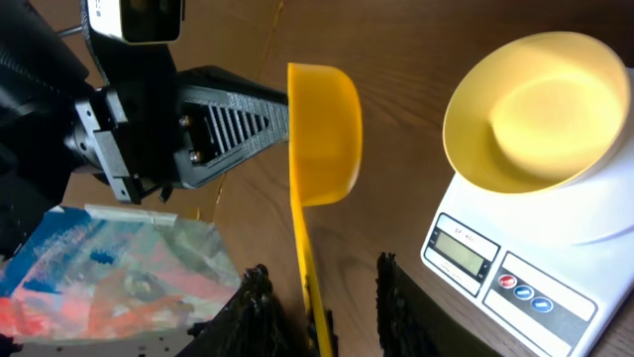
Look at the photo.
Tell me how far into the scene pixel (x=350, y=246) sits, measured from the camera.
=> around 18.4 inches
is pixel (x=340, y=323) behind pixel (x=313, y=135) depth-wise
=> yep
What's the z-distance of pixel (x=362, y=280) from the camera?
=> around 17.1 inches
